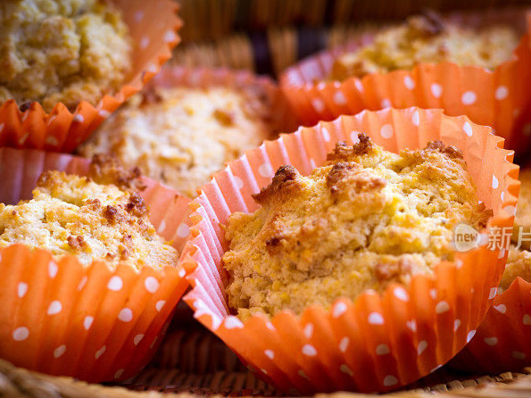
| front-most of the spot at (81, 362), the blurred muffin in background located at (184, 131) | The spot at (81, 362) |
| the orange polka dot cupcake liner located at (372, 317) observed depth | 0.165 m |
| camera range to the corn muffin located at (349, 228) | 0.178 m |
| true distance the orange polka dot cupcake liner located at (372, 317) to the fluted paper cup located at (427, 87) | 0.079 m |
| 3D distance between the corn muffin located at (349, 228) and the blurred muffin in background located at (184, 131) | 0.076 m |
